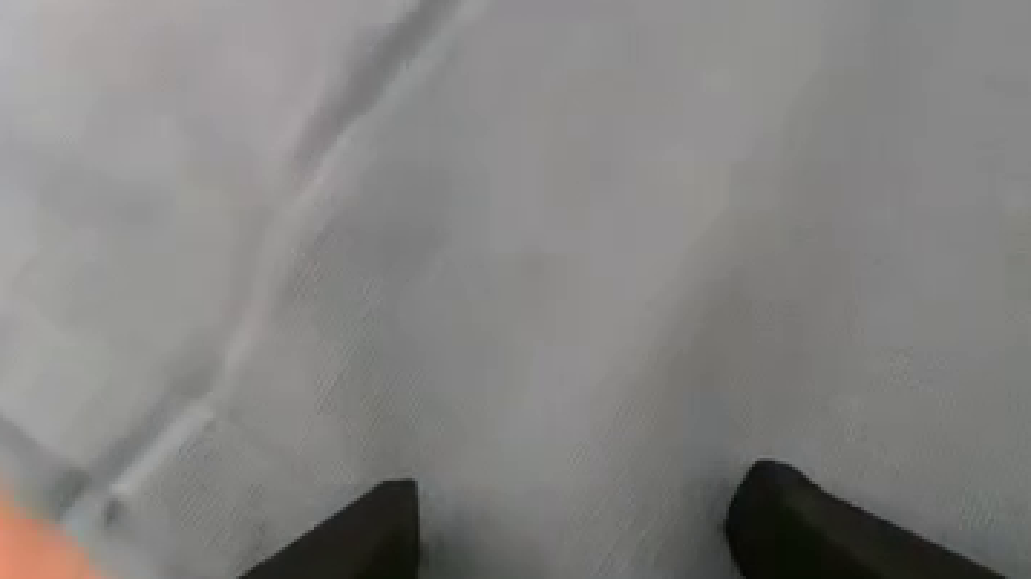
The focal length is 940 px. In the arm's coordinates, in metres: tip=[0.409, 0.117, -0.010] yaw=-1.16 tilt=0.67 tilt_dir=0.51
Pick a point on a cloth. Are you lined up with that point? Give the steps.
Cloth: pixel (534, 171)
Where the gripper would land if lowered vertically: (591, 530)
Offset right in the image ≈ -0.006 m
Offset up in the image ≈ 0.044 m
Image right, in the arm's axes = (cos(yaw), sin(yaw)) = (cos(-1.16), sin(-1.16)) = (0.399, -0.917)
Image up, in the arm's axes = (-sin(yaw), cos(yaw)) = (0.917, 0.399)
Move = offset right × image right + offset up × image up = -0.006 × (0.399, -0.917) + 0.044 × (0.917, 0.399) = (0.038, 0.023) m
Target = tip + move = (0.409, 0.117) + (0.038, 0.023) = (0.447, 0.140) m
Length of the move = √(0.038² + 0.023²) = 0.044 m
Lined up (within 0.02 m)? 0.044 ≥ 0.02, so no
